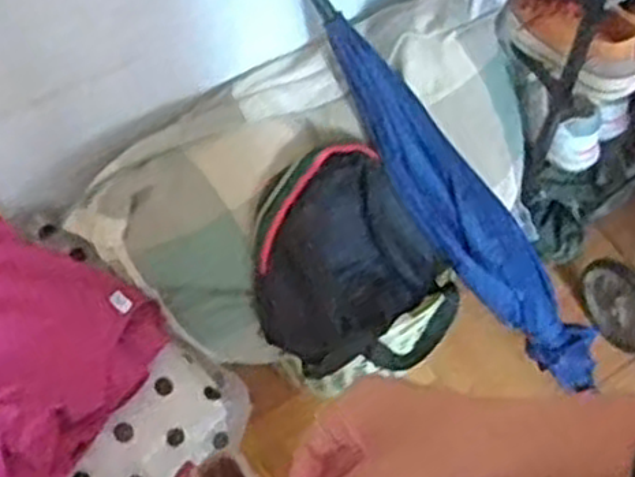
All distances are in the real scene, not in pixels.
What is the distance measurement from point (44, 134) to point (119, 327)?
0.24 meters

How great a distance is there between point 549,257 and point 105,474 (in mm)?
731

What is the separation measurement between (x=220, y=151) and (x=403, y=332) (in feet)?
1.11

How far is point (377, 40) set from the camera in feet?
4.08

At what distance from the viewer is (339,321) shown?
1.20 m

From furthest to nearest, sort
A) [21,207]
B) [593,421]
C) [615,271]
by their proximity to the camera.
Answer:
[615,271] → [21,207] → [593,421]

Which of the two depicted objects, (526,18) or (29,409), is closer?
(29,409)

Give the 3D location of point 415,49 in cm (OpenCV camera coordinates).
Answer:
(12.4, -23.7, 118.8)

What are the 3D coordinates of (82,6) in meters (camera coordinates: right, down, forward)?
(-0.243, -0.242, 1.009)

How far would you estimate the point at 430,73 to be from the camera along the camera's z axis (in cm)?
120.5

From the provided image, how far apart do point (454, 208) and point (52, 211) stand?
49.4cm

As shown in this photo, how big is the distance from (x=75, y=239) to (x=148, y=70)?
222 millimetres

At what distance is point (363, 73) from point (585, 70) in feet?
0.89

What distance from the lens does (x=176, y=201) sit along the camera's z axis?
45.20 inches

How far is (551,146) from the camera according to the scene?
128.4 centimetres

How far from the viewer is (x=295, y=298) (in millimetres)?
1173

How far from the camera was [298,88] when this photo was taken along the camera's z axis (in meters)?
1.20

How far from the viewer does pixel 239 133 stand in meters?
1.19

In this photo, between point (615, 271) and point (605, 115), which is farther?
point (615, 271)

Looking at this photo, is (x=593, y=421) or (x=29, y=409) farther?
(x=29, y=409)

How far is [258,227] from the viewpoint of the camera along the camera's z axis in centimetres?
117.0

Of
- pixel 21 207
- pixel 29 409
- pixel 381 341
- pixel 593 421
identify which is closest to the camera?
pixel 593 421

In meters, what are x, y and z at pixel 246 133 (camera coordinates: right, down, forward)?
(-0.087, -0.130, 1.186)
